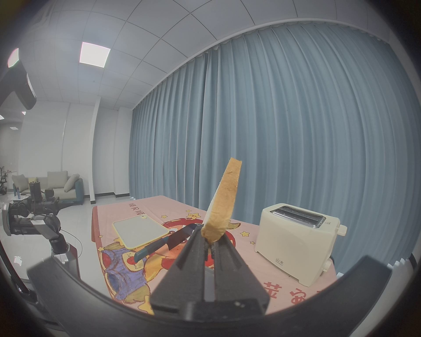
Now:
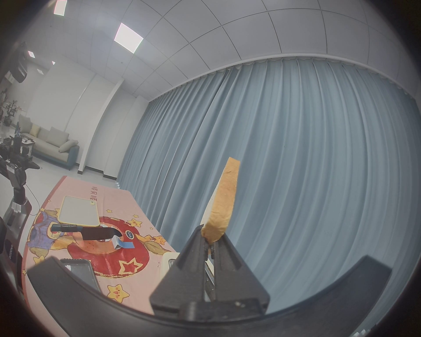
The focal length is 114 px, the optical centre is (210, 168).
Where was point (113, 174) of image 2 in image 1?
[125, 191]
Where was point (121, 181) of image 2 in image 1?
[136, 194]
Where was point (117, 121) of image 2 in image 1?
[109, 140]
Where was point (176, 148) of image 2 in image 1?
[185, 142]
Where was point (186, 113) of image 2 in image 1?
[181, 106]
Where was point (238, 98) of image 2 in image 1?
[230, 77]
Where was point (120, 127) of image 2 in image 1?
[113, 144]
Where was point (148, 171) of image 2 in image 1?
[163, 174]
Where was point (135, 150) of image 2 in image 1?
[139, 160]
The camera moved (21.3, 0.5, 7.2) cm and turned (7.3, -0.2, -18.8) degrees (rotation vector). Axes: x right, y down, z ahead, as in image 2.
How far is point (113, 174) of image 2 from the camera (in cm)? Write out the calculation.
In image 1: (125, 191)
Lens distortion: too large to triangulate
Depth by eye ≈ 288.3 cm
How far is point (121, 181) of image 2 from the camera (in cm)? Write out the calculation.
In image 1: (136, 194)
Lens distortion: too large to triangulate
Depth by eye ≈ 255.5 cm
